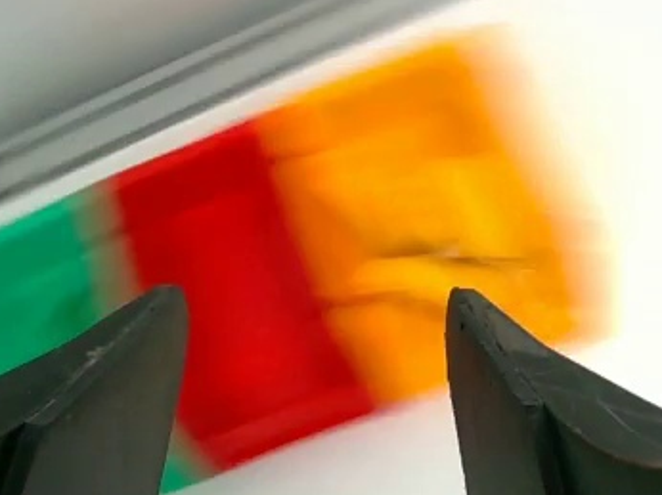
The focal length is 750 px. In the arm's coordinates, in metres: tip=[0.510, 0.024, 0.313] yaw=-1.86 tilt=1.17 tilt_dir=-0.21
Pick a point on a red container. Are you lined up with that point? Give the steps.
Red container: at (270, 381)
Going straight down, the gripper lands at: (442, 386)
Gap right in the image ≈ -0.104 m
Gap up in the image ≈ 0.005 m
Image right, in the arm's axes = (cos(yaw), sin(yaw)) = (cos(-1.86), sin(-1.86)) = (-0.285, -0.958)
Image up, in the arm's axes = (-sin(yaw), cos(yaw)) = (0.958, -0.285)
Move = gap right · image right + gap up · image up = -0.104 · (-0.285, -0.958) + 0.005 · (0.958, -0.285) = (0.034, 0.098) m
New position = tip + move = (0.510, 0.024) + (0.034, 0.098) = (0.544, 0.122) m
Distance to move = √(0.034² + 0.098²) = 0.104 m
Lined up (within 0.02 m)? 0.104 ≥ 0.02, so no
